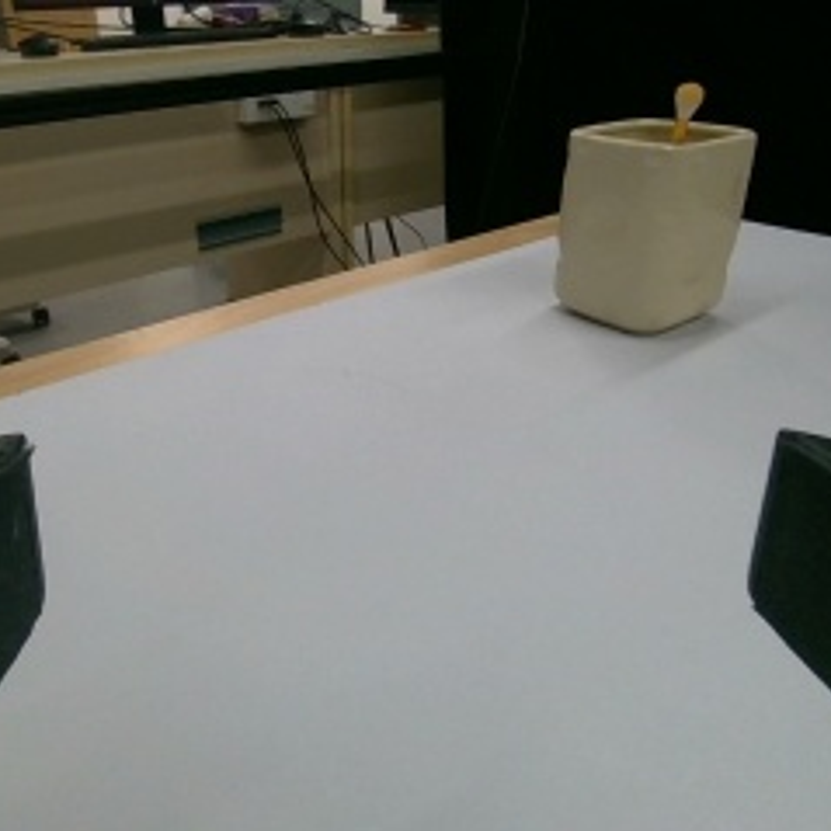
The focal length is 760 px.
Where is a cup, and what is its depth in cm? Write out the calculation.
Position in the image: (648, 220)
Opposite edges: (562, 206), (736, 239)
Span in pixels = √((736 − 562)² + (239 − 206)²) = 177 px
Physical span ≈ 10.0 cm
Distance from the camera = focal length × physical span ÷ span in pixels = 760 × 10.0 ÷ 177 = 42.9 cm
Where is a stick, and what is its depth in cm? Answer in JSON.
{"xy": [686, 109], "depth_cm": 37.2}
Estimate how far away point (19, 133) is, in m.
1.309
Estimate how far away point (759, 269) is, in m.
0.536
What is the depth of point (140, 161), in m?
1.450
